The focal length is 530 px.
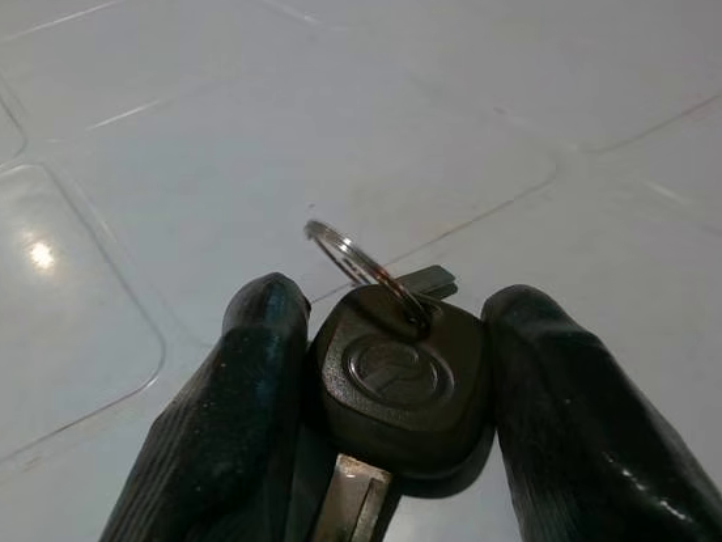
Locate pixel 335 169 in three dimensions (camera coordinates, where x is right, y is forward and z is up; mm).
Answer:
(-7, 150, 29)

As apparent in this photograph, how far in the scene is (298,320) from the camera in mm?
96

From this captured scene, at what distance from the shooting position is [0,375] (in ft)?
0.38

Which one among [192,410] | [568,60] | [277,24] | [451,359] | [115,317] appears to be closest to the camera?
[192,410]

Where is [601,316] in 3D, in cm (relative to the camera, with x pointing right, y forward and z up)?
(5.0, 11.0, -0.9)

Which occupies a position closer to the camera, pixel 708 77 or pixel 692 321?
pixel 692 321

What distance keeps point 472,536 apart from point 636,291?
6.4 centimetres

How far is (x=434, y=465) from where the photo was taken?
3.42 inches

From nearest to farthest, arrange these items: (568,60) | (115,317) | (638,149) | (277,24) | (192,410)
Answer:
(192,410) < (115,317) < (638,149) < (568,60) < (277,24)

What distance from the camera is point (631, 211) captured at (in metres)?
0.13

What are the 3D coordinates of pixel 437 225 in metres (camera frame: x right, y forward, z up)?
(0.019, 0.132, 0.011)

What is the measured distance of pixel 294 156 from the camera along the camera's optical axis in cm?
15.6

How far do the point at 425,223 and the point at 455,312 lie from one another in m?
0.04

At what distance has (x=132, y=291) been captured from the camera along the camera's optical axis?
127 mm

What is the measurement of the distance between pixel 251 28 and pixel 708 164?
171 millimetres

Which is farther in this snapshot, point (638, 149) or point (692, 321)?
point (638, 149)

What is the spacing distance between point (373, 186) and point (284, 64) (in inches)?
3.08

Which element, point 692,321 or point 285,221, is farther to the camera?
point 285,221

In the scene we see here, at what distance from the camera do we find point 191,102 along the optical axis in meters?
0.18

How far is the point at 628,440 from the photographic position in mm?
62

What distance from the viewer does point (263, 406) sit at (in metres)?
0.07

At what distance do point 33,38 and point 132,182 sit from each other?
0.13 m

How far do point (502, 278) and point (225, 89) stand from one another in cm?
12.3
